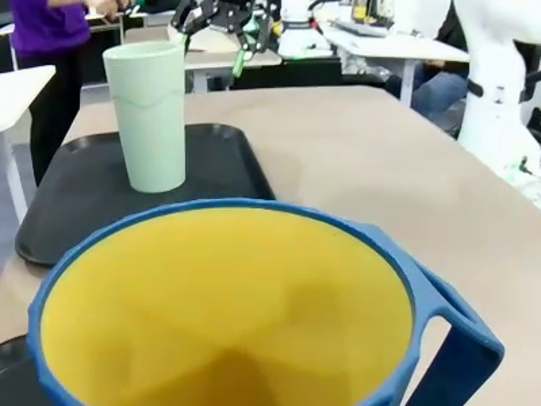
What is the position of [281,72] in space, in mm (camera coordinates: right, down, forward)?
(49, -502, 1845)

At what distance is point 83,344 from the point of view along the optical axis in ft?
0.338

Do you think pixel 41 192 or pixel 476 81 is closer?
pixel 41 192

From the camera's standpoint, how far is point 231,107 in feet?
2.744

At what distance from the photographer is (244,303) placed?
135mm

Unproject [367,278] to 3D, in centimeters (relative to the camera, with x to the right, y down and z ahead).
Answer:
(2.3, 1.7, 11.4)

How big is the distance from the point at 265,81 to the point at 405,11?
2.768 m

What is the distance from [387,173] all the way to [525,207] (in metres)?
0.175

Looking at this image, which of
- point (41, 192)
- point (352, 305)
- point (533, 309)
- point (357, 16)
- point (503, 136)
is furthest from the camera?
point (357, 16)

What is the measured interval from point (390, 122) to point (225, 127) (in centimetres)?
26.9

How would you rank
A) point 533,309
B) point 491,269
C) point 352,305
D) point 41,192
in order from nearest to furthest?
point 352,305, point 533,309, point 491,269, point 41,192

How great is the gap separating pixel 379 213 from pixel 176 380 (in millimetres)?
398

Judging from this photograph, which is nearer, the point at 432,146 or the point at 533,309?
the point at 533,309

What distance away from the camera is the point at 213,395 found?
0.468 ft

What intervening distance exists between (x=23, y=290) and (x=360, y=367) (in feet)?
1.152

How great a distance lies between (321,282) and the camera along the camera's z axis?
125mm

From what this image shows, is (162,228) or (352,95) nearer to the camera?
(162,228)

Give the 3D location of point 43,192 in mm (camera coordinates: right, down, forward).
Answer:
(-263, -15, 531)

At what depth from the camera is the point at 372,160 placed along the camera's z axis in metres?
0.630

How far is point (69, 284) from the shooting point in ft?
0.333

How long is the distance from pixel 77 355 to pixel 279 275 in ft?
0.186

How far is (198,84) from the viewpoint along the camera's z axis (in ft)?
5.730

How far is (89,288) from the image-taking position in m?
0.108
